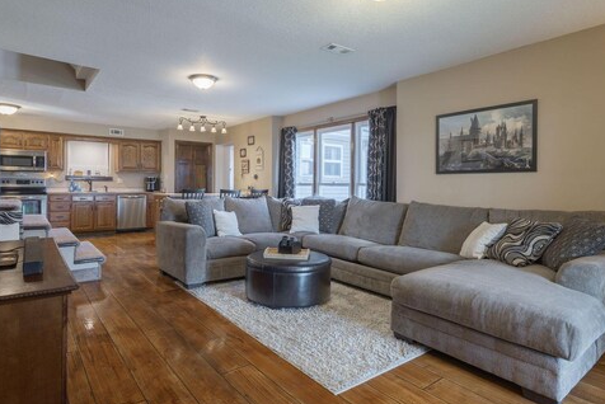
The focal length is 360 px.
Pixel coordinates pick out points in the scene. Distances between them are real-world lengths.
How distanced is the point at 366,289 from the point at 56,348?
110 inches

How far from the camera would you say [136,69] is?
13.9ft

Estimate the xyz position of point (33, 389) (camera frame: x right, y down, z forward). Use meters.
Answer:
(-1.12, 0.78, 1.48)

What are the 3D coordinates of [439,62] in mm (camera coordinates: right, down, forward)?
(1488, -1519, 3949)

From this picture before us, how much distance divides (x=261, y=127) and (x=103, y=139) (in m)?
3.67

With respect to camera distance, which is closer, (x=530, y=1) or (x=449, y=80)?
(x=530, y=1)

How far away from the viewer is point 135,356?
230 centimetres

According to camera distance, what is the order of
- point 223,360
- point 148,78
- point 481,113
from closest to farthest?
point 223,360
point 481,113
point 148,78

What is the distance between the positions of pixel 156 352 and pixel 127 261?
3102 millimetres

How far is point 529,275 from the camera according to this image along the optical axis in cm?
249

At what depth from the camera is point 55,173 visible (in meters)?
7.56

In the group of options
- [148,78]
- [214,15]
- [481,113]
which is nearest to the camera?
[214,15]

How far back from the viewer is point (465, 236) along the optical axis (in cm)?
360

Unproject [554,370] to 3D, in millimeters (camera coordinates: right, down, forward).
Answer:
(1277, 854, 1840)

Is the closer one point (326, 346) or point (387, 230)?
point (326, 346)

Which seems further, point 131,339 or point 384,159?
point 384,159

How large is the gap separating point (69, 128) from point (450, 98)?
7513 mm

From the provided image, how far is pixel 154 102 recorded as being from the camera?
587 cm

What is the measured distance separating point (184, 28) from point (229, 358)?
2.71 m

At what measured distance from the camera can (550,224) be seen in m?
2.90

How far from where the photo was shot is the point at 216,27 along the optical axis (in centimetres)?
310

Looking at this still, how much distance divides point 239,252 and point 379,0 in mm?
2824

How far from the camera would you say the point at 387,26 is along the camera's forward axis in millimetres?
3027
